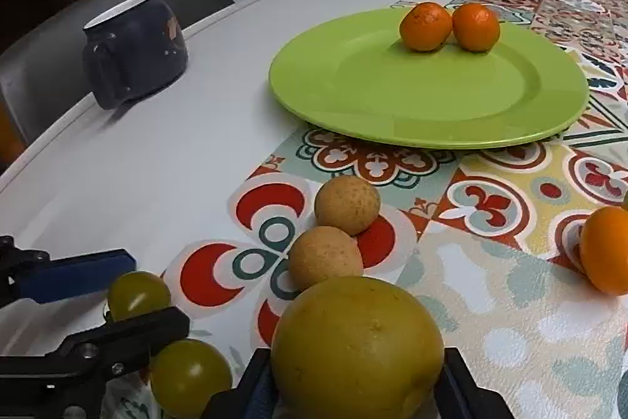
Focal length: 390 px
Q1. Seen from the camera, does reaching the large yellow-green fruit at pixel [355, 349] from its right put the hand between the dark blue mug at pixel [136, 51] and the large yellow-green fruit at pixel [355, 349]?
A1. no

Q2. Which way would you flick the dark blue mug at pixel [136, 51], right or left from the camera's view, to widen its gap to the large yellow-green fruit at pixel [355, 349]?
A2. left

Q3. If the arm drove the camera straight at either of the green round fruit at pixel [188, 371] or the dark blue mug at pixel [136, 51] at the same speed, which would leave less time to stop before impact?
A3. the green round fruit

